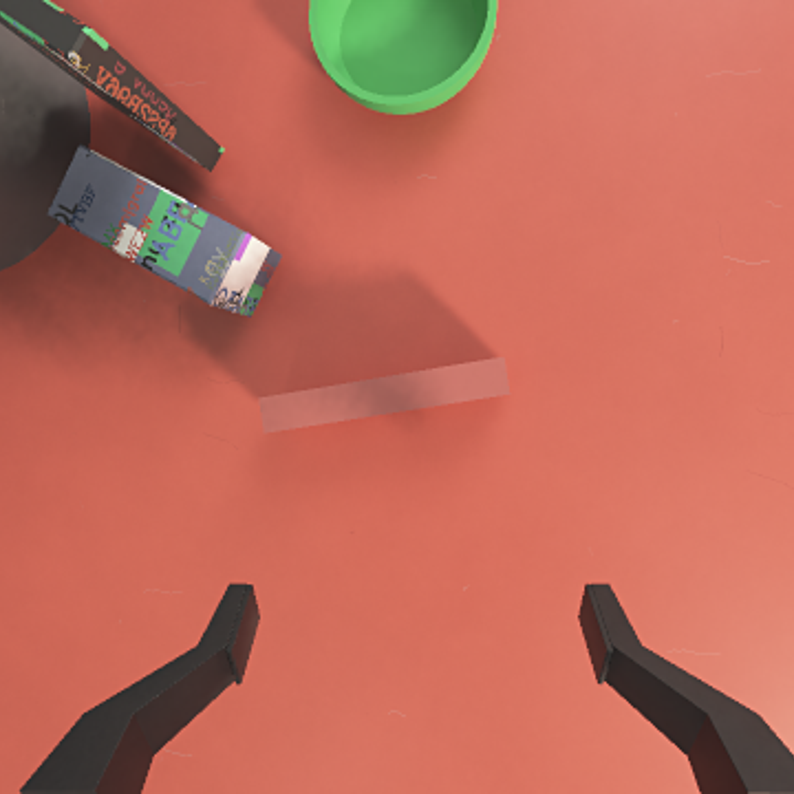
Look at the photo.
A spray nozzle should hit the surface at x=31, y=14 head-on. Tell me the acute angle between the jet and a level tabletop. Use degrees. 89°.
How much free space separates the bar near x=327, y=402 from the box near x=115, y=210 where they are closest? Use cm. 2.7cm.
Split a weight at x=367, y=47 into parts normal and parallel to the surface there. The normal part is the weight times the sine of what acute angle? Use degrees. 90°.
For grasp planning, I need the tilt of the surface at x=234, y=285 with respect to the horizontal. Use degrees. 89°.
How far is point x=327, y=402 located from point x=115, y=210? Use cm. 7.7cm.
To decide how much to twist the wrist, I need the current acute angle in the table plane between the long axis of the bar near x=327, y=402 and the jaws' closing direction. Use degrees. 9°.
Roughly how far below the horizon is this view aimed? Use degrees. 81°.
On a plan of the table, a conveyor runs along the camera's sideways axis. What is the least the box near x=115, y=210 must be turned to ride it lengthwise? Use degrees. 28°.
